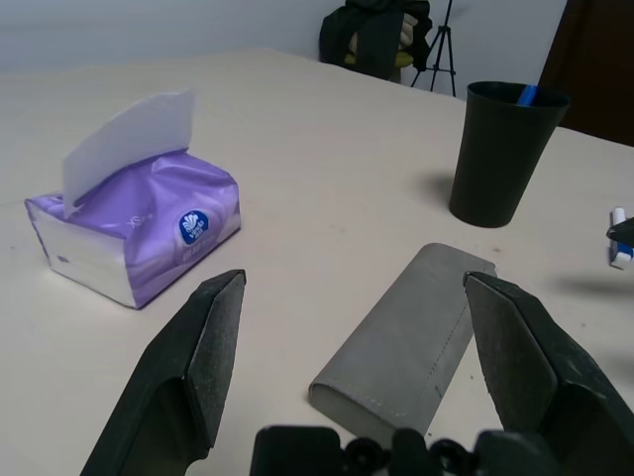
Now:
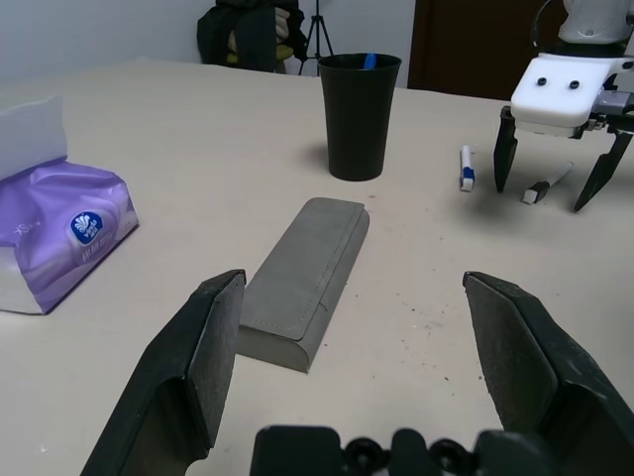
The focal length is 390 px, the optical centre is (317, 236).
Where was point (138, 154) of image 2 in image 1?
[250, 148]
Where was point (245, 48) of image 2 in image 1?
[365, 50]
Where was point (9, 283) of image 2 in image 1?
[112, 272]
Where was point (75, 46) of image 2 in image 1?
[209, 29]
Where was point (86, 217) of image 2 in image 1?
[195, 217]
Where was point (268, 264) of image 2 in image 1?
[379, 318]
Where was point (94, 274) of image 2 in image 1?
[190, 275]
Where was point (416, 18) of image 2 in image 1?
[556, 41]
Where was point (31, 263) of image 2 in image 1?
[136, 258]
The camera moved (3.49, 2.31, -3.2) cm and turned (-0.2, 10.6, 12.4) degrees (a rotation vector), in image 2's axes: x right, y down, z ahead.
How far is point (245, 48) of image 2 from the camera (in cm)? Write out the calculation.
In image 1: (365, 50)
Lens distortion: small
Corrected for the turn = (365, 50) rotated by (0.2, -10.6, -12.4) degrees = (252, 49)
Disparity in x = 252 - 245 = 7 px, too small to triangulate
Depth by eye ≈ 153.2 cm
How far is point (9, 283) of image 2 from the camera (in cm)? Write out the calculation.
In image 1: (112, 272)
Lens distortion: small
Corrected for the turn = (112, 272) rotated by (0.2, -10.6, -12.4) degrees = (24, 332)
Disparity in y = 332 - 283 = 49 px
Pixels from centre = 332 - 236 = 96 px
Depth = (focal length * move down - pixels from centre * move ahead) / disparity = (390 * 2.31 - 96 * (-3.2)) / 49 = (900.9 - (-307.2)) / 49 = 1208.1 / 49 = 24.7 cm
